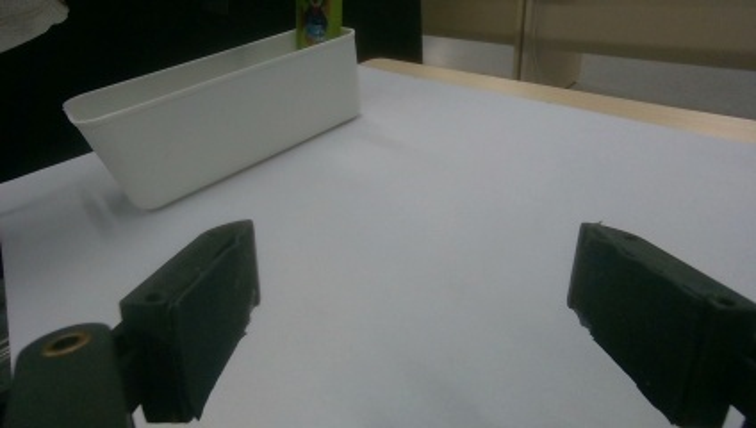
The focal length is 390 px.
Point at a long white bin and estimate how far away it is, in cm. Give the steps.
Location: (193, 120)
Edge pixels: (100, 157), (355, 78)
Size in pixels = √((355 - 100)² + (157 - 78)²) = 267 px
Actual size ≈ 25.5 cm
Depth = focal length · actual size / size in pixels = 390 · 25.5 / 267 = 37.2 cm
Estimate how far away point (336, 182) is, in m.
0.35
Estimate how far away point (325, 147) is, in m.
0.41
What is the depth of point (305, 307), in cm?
24.4
